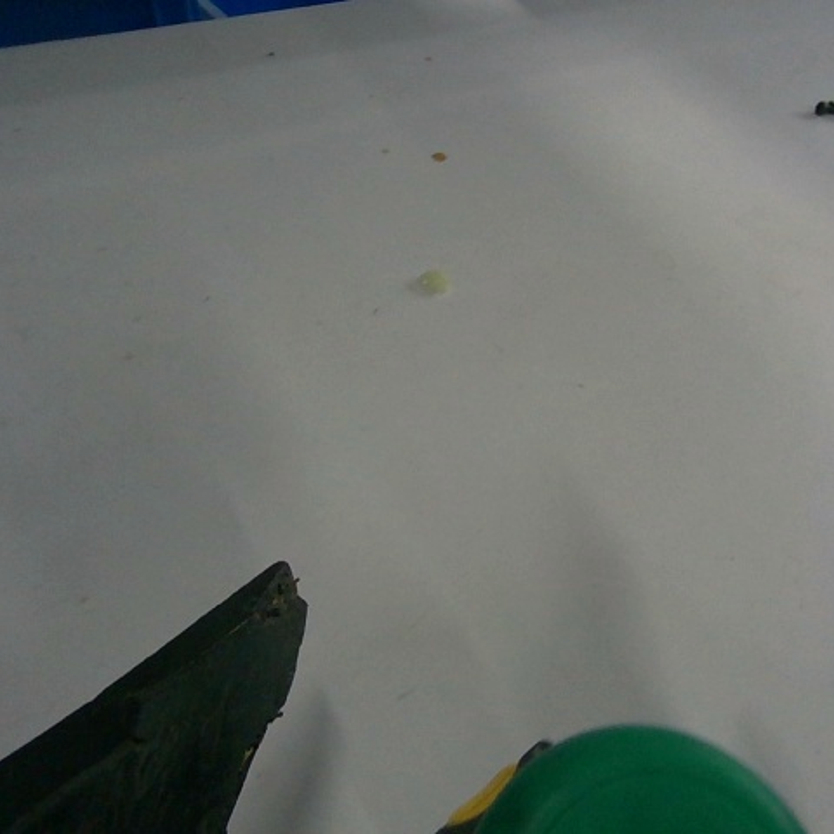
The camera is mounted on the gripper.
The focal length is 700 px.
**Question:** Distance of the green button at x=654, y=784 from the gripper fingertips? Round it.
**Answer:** 3 centimeters

